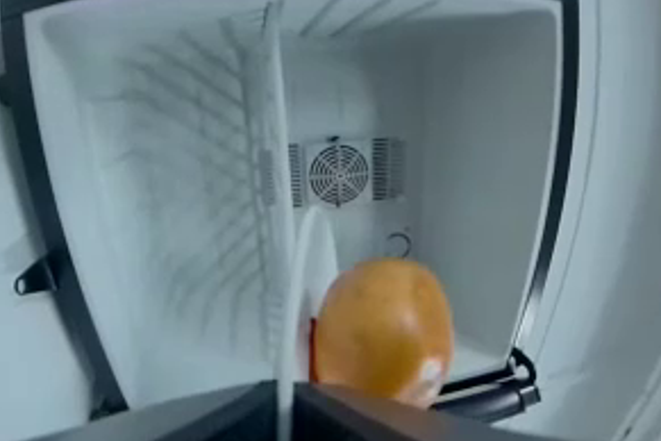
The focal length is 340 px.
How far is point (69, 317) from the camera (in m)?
0.265
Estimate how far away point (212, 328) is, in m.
0.431
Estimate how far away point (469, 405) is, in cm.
31.3
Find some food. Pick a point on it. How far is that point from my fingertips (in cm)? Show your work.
Where the fingertips would meet: at (312, 375), depth ≈ 11.0 cm
Food: at (378, 328), depth ≈ 13.4 cm
Forward = object depth − fingertip depth = 13.4 − 11.0 = 2.4 cm
Right of the fingertips ≈ 2.8 cm
Down from the fingertips ≈ -0.8 cm
Total distance = √(forward² + right² + down²) = √(2.4² + 2.8² + (-0.8)²) = 3.8 cm
